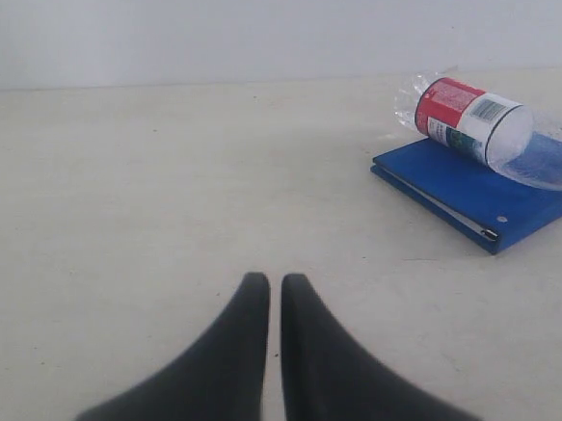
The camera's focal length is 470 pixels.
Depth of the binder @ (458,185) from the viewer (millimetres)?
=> About 409 mm from the camera.
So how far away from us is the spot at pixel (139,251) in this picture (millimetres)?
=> Estimated at 368 mm.
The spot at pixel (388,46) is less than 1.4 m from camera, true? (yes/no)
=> yes
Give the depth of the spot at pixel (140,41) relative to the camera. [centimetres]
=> 59.2 cm.
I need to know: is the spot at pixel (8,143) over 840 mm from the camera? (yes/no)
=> no
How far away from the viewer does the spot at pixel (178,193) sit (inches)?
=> Looks like 17.0 in.
